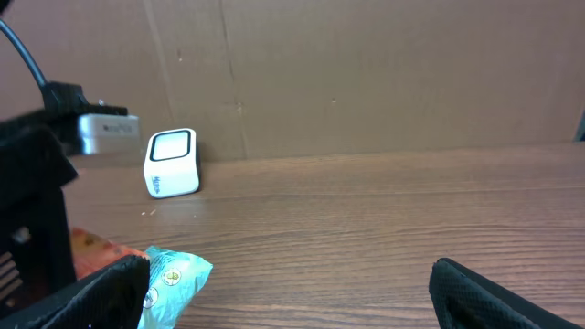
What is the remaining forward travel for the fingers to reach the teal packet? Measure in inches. 3.3
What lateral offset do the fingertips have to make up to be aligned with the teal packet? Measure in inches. left: 3.1
